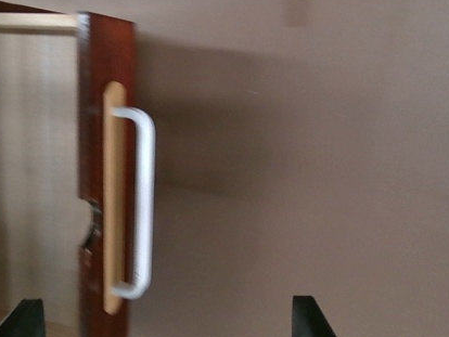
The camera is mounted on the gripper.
(1) How far do I shift left or right to line up with the handle at (133, 289)?
Solution: That's 1.7 inches left.
(2) how far ahead of the gripper tips is the handle at (133, 289) along its axis
Solution: Around 8.1 inches forward.
(3) To get the handle at (133, 289) straight ahead of the gripper, up or down in its camera view?
Solution: Camera frame says down.
